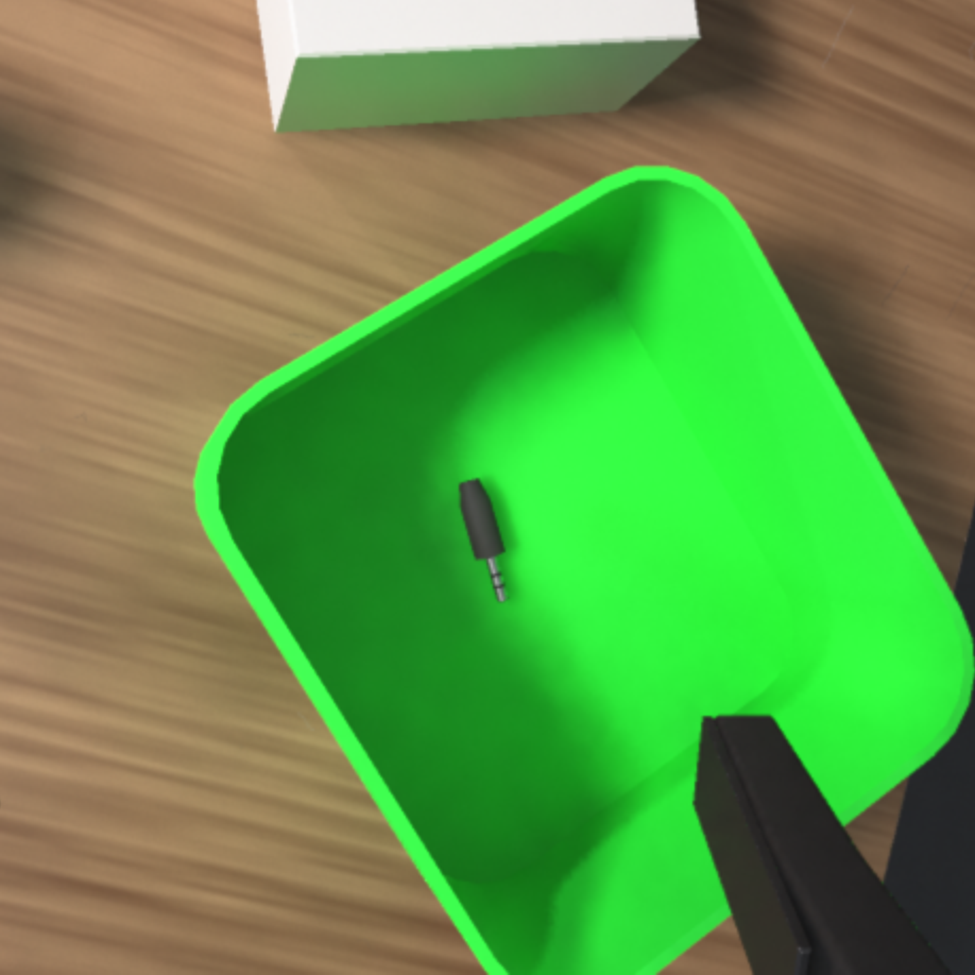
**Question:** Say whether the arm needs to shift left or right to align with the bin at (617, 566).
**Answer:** right

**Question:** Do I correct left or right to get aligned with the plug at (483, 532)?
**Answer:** right

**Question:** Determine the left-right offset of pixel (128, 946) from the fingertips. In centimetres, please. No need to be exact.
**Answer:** left by 7cm

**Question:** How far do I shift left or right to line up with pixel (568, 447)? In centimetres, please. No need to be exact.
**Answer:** right by 5cm

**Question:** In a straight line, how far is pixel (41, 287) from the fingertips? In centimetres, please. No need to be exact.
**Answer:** 21cm

